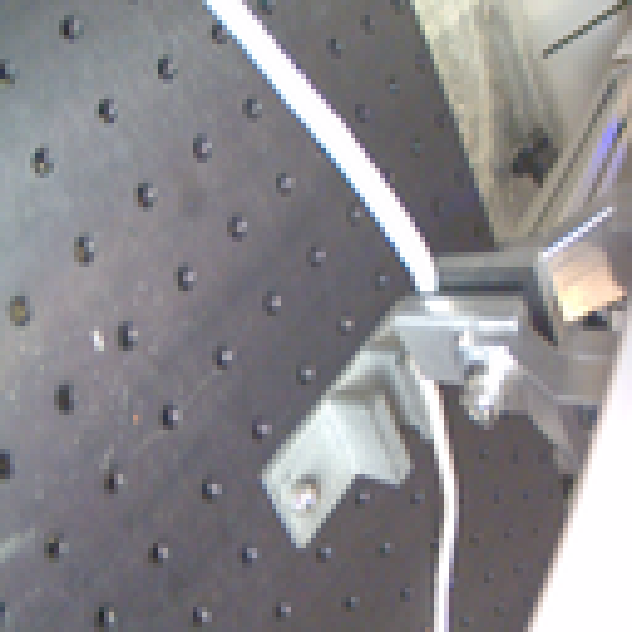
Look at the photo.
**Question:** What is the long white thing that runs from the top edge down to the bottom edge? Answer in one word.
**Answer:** Cable

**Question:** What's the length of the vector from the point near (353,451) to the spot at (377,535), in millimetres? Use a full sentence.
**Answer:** As the crow flies, the point near (353,451) to the spot at (377,535) is 37 mm.

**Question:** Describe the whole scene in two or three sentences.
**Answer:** A dark board covered in a regular grid of holes fills most of the view. A white cable runs down from the top and passes through a grey metal bracket assembly near the middle right. A pale, out-of-focus shape fills the lower right edge.

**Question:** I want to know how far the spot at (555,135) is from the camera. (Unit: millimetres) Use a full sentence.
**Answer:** The estimated depth of the spot at (555,135) from the camera is 607 mm.

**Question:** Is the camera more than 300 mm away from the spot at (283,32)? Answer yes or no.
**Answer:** No.

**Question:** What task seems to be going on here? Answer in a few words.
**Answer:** Probably routing a cable through a bracket

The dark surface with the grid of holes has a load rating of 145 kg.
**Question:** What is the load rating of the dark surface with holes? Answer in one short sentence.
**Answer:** Its load rating is 145 kg.

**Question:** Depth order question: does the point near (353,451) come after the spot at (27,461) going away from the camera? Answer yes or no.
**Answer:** Yes.

